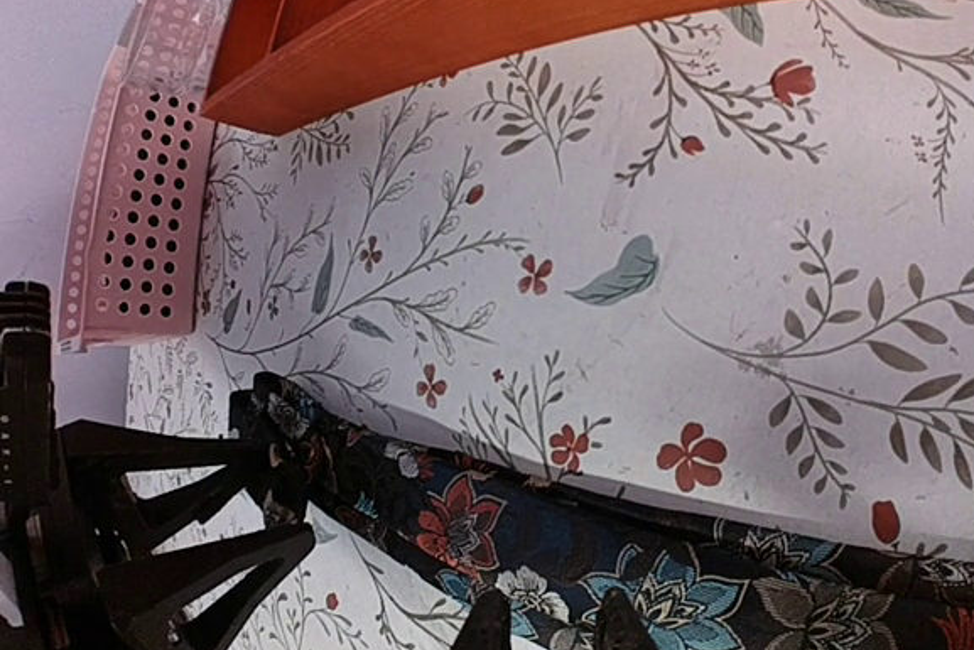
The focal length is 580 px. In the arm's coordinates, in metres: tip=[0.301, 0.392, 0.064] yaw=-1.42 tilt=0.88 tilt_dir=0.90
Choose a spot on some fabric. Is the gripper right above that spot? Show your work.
Fabric: at (779, 625)
Going straight down, the gripper lands at: (646, 564)
Error right in the image ≈ 0.031 m
Error up in the image ≈ -0.012 m
Image right, in the arm's axes = (cos(yaw), sin(yaw)) = (cos(-1.42), sin(-1.42)) = (0.150, -0.989)
Image up, in the arm's axes = (-sin(yaw), cos(yaw)) = (0.989, 0.150)
Move = error right × image right + error up × image up = 0.031 × (0.150, -0.989) + (-0.012) × (0.989, 0.150) = (-0.007, -0.032) m
New position = tip + move = (0.301, 0.392) + (-0.007, -0.032) = (0.294, 0.360) m
Length of the move = √((-0.007)² + (-0.032)²) = 0.033 m
Lined up (within 0.02 m)? 0.033 ≥ 0.02, so no
